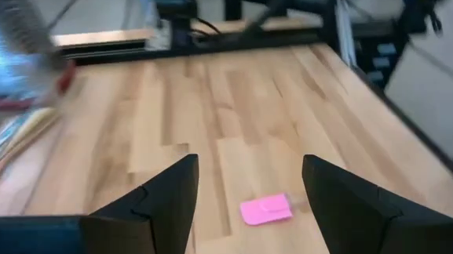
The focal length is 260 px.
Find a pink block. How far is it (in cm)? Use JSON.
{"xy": [265, 209], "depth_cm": 31.1}
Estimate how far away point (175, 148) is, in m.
0.391
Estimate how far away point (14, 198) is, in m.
0.331
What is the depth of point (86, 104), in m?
0.472
